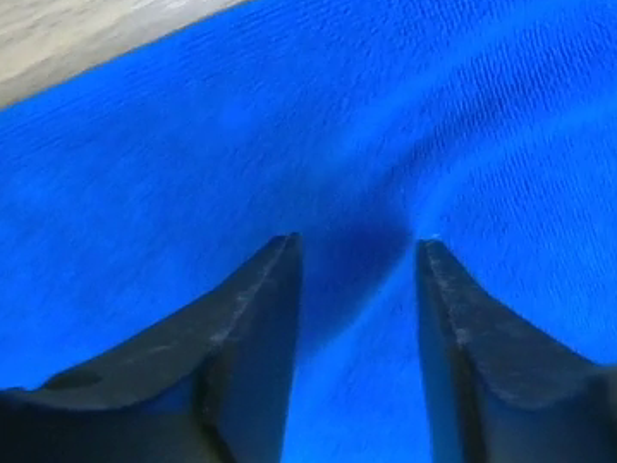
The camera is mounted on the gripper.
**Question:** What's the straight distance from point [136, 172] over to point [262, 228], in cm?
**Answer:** ~3.2 cm

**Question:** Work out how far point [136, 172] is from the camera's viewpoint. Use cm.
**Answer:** ~16.3 cm

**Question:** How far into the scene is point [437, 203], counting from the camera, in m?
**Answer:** ~0.161 m

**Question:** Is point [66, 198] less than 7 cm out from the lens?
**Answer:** nope

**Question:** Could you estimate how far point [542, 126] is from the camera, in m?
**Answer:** ~0.149 m

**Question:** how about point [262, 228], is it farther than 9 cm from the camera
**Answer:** yep

